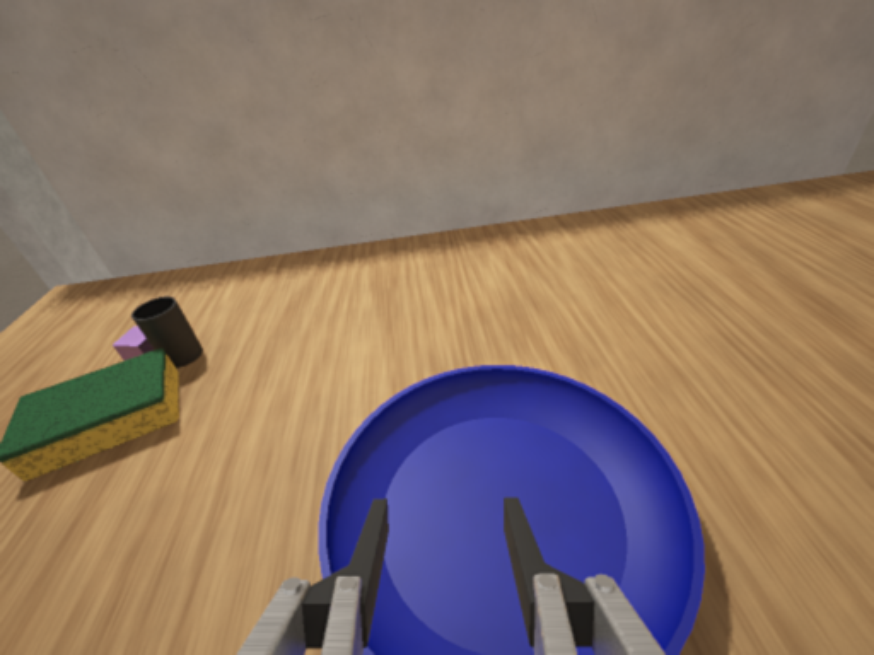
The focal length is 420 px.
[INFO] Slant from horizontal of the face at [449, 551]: 0 deg
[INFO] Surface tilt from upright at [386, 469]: 64 deg
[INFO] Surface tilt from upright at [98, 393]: 90 deg
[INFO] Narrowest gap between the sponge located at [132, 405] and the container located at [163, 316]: 0.6 cm
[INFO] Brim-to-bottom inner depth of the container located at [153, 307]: 5.5 cm
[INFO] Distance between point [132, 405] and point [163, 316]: 8.3 cm
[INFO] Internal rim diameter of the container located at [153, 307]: 3.3 cm
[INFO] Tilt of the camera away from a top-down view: 52 deg
